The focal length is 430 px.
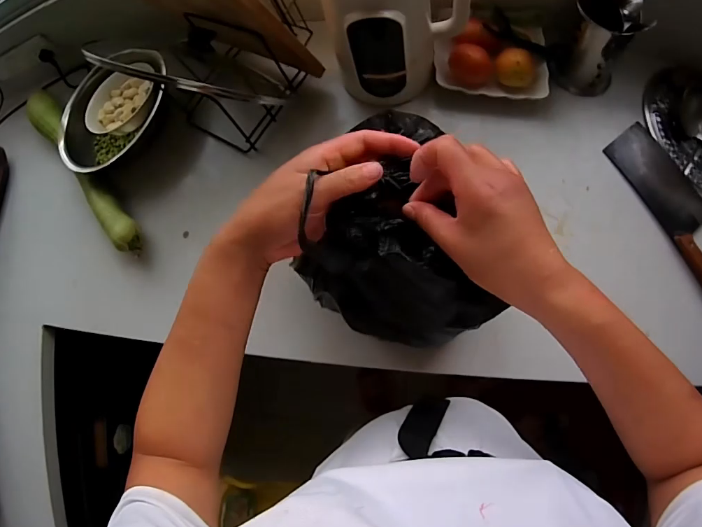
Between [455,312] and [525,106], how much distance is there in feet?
1.539

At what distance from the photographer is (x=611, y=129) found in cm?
58.1

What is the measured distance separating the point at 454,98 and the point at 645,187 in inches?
13.12

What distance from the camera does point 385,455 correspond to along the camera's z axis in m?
0.362

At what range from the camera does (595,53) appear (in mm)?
516

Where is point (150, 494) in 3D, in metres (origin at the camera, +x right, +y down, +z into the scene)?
(-0.152, 0.162, 0.257)

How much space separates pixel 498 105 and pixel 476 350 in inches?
15.23

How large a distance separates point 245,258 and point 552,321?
8.85 inches

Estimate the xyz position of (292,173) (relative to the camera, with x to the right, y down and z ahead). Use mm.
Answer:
(-43, -65, 304)

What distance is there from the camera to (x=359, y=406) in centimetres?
127.9

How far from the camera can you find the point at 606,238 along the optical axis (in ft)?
1.844

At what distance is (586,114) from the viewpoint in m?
0.602

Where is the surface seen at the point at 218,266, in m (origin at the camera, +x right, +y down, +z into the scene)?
(-0.101, 0.000, 0.318)

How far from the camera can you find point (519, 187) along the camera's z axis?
11.01 inches

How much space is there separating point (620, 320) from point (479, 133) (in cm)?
44.7

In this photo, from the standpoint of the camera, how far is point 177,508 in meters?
0.252

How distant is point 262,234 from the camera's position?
31.3cm

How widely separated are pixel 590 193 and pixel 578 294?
40.2 centimetres
